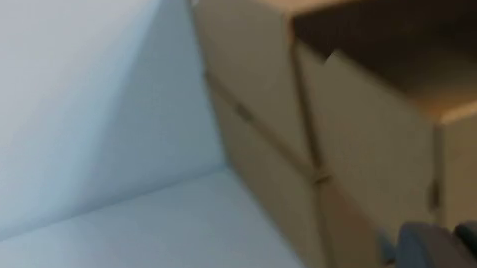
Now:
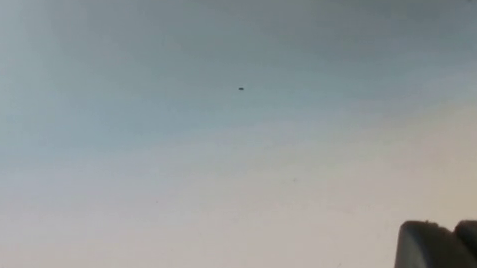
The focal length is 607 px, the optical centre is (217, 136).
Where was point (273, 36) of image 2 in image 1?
out of view
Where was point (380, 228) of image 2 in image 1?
out of view
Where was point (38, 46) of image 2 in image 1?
out of view
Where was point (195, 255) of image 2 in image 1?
out of view
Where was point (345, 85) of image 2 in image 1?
out of view
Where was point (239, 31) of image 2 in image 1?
out of view
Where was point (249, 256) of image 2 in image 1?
out of view
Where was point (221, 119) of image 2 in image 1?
out of view
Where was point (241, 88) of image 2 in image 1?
out of view
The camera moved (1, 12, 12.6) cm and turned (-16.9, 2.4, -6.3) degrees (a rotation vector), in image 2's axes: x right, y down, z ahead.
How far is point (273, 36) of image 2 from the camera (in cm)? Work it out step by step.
Match in image 1: out of view, so can't triangulate
Depth: about 33.5 cm
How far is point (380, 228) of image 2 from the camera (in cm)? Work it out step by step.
Match in image 1: out of view, so can't triangulate
Depth: about 24.1 cm
